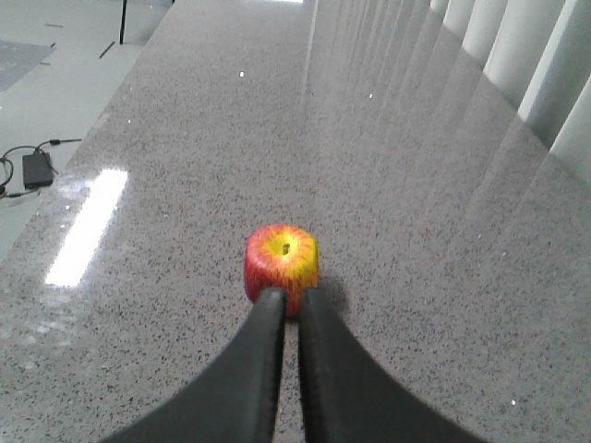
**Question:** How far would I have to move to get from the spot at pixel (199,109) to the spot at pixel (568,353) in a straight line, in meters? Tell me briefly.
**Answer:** Going straight from the spot at pixel (199,109) to the spot at pixel (568,353) covers 0.538 meters.

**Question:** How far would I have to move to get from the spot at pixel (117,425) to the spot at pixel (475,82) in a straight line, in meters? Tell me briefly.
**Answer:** Going straight from the spot at pixel (117,425) to the spot at pixel (475,82) covers 0.839 meters.

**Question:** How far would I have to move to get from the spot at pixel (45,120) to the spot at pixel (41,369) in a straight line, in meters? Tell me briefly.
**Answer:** Going straight from the spot at pixel (45,120) to the spot at pixel (41,369) covers 2.137 meters.

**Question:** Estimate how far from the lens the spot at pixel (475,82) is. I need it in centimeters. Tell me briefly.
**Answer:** Along the camera's viewing axis, the spot at pixel (475,82) is 88.6 centimeters out.

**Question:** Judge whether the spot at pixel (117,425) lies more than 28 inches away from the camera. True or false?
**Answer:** false

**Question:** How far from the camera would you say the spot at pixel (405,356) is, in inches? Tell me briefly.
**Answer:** The distance between the lens and the spot at pixel (405,356) is 15.1 inches.

